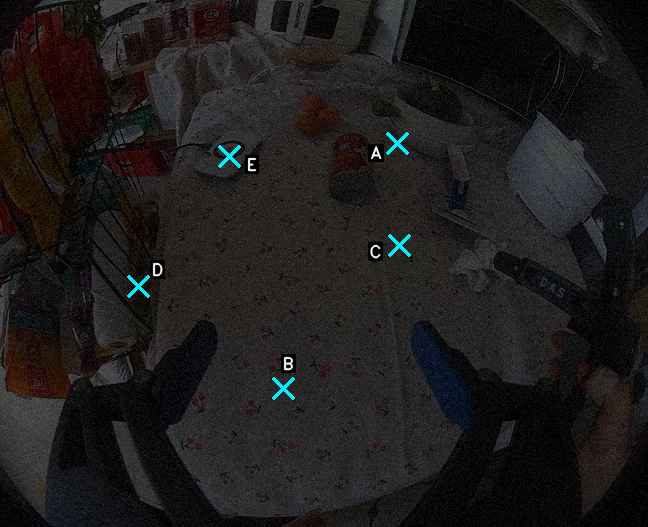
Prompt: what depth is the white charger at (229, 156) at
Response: 11.2 inches.

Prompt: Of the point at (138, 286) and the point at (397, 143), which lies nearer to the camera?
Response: The point at (138, 286).

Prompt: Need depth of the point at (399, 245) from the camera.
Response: 10.6 inches.

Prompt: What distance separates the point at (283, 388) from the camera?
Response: 7.1 inches.

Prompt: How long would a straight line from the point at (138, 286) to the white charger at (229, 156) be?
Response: 7.5 inches.

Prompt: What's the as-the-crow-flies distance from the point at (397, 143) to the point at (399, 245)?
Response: 8.1 inches.

